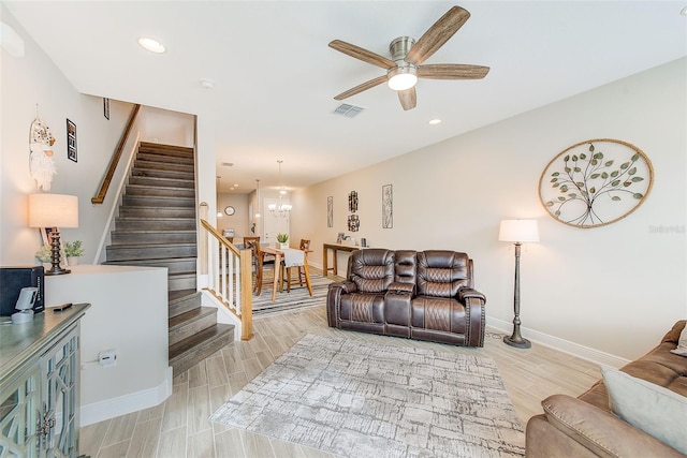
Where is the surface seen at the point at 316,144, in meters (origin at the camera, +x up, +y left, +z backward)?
(1.37, 0.44, -4.35)

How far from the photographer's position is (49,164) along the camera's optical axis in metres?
2.01

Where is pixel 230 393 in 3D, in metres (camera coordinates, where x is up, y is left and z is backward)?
(-1.33, 0.92, -2.18)

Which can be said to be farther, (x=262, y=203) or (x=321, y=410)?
(x=262, y=203)

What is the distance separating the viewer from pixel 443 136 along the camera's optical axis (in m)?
4.05

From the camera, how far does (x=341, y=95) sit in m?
2.22

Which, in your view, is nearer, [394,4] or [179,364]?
[394,4]

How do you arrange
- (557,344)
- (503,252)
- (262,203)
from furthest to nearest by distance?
(262,203)
(503,252)
(557,344)

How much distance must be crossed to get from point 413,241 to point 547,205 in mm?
2122

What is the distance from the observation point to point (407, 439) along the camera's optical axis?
67.1 inches

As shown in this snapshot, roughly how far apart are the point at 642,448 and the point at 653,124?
9.43ft

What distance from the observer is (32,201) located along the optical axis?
1.75 metres

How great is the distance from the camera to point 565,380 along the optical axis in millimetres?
2375

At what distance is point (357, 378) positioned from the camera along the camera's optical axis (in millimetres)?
2389

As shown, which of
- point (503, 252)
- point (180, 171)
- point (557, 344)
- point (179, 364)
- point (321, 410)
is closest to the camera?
point (321, 410)

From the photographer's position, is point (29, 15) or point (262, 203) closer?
point (29, 15)

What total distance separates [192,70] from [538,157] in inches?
145

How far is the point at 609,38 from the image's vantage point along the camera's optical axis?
6.40ft

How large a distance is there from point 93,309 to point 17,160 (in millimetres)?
1100

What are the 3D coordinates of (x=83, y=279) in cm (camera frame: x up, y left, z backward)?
(-34, 176, -182)

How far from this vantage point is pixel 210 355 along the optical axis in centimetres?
279

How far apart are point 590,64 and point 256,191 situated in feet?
28.8

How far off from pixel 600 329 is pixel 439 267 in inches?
64.4
